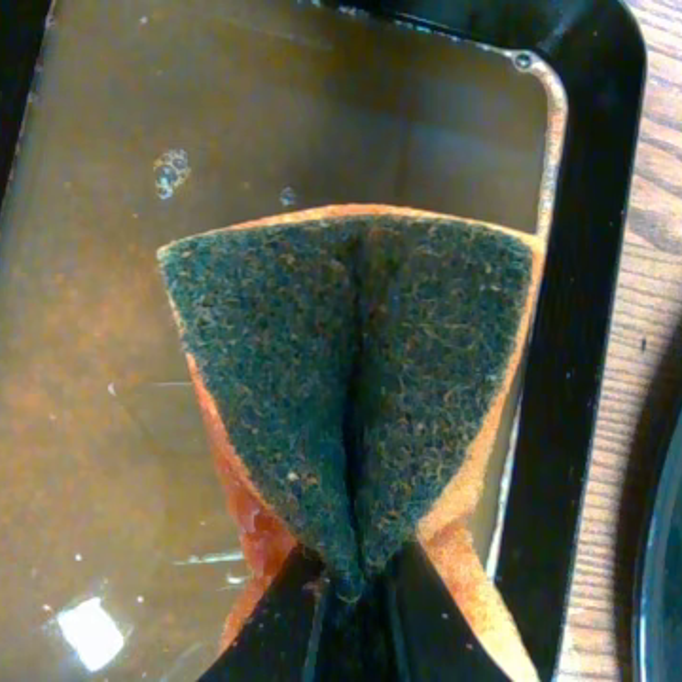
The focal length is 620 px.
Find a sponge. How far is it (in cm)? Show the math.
Pixel: (353, 305)
Opposite edges: (343, 597), (352, 205)
Apparent span = √((352 − 343)² + (597 − 205)²) = 392 px
Physical span ≈ 5.6 cm
Depth = focal length × physical span / apparent span = 620 × 5.6 / 392 = 8.9 cm
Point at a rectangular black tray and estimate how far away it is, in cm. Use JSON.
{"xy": [580, 35], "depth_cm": 19.0}
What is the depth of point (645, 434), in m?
0.220
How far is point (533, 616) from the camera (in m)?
0.180
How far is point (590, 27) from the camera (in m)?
0.186
